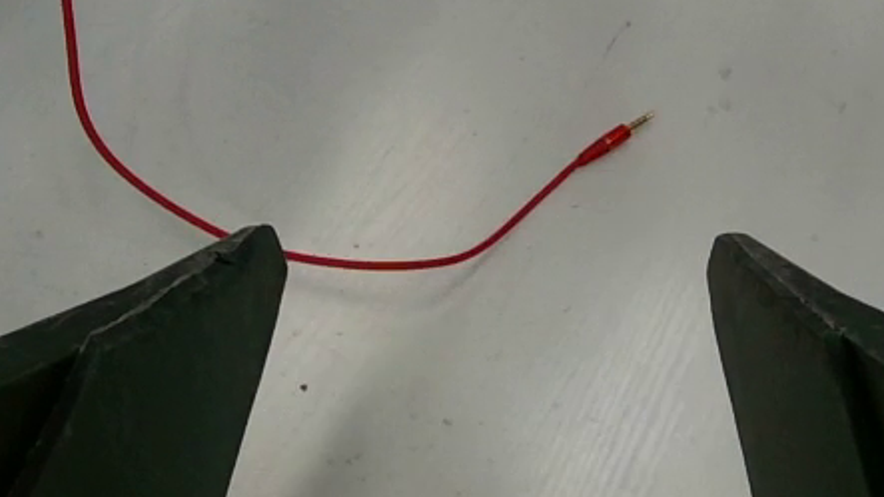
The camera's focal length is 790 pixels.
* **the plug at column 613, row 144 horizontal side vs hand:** right
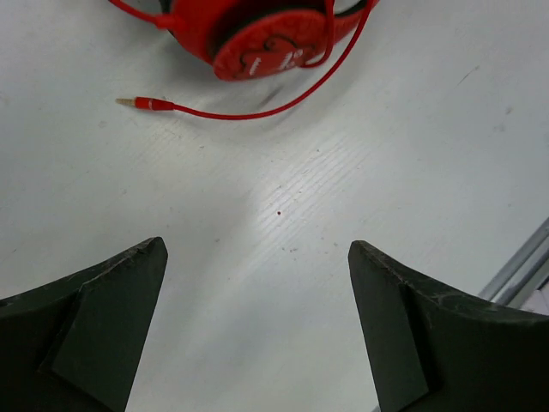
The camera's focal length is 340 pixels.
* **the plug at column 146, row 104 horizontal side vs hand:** left
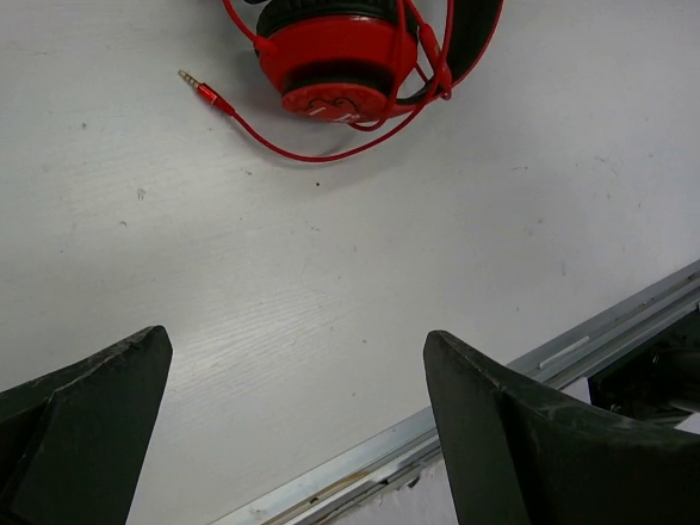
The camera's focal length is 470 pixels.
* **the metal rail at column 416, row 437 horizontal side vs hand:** right
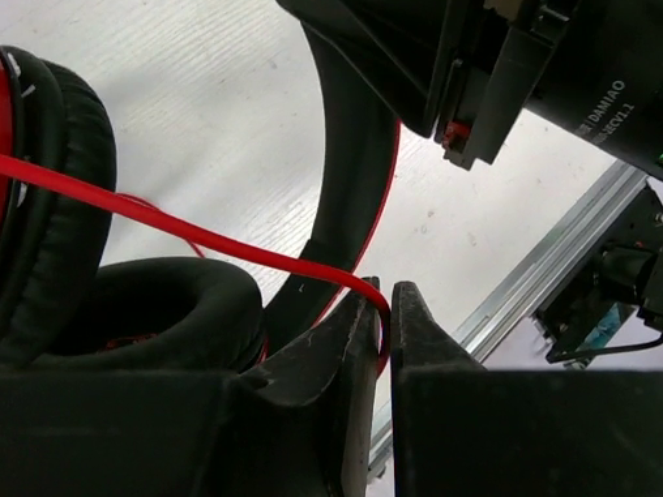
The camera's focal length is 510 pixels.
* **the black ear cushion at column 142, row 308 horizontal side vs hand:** left
